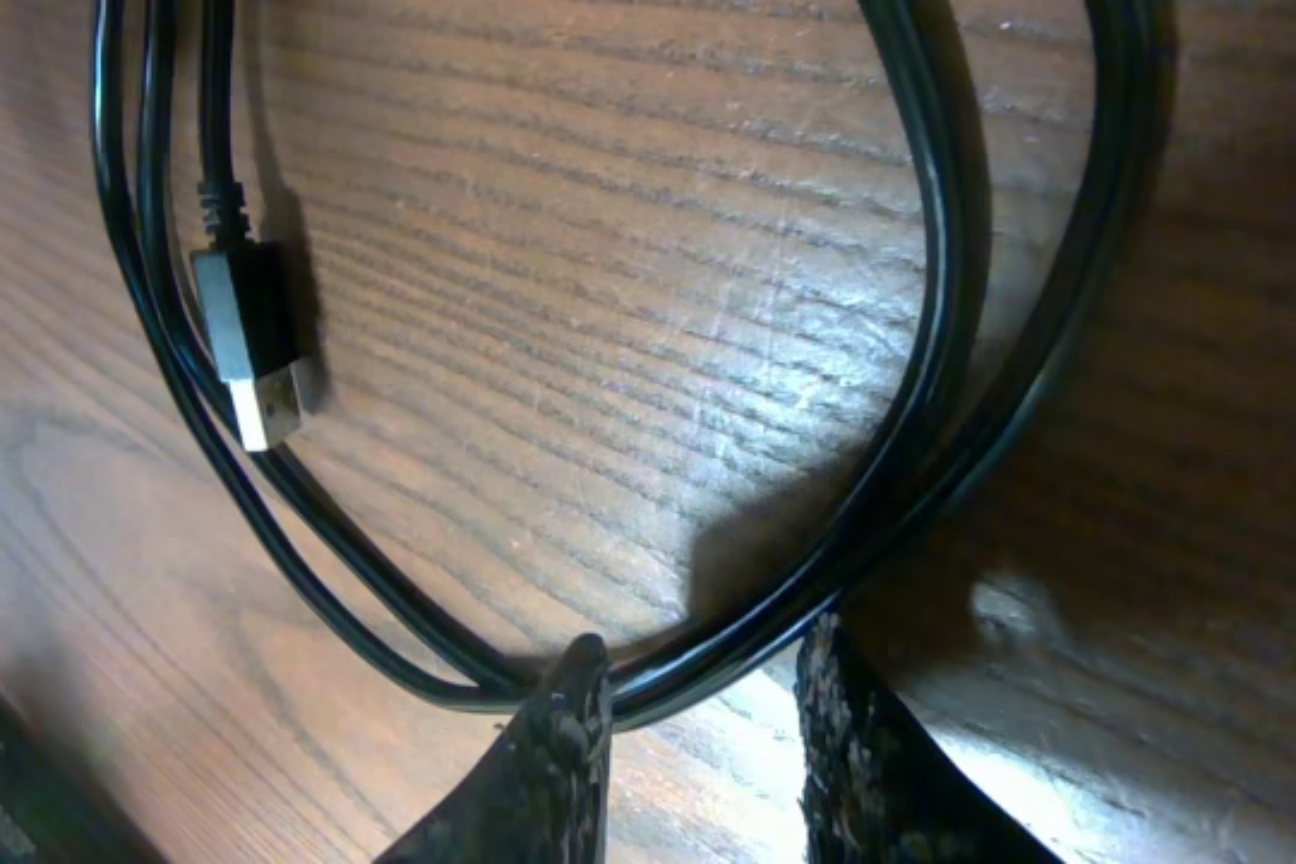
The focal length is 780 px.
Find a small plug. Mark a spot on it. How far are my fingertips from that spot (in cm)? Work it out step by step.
Where the fingertips would meet: pixel (687, 715), depth ≈ 9.5 cm
Small plug: pixel (241, 274), depth ≈ 12.4 cm
Forward = object depth - fingertip depth = 12.4 - 9.5 = 2.9 cm
Right of the fingertips ≈ -7.1 cm
Down from the fingertips ≈ -5.9 cm
Straight-line distance = √(forward² + right² + down²) = √(2.9² + (-7.1)² + (-5.9)²) = 9.7 cm
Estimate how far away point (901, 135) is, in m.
0.073
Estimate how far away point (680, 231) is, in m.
0.089
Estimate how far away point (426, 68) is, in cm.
10.2
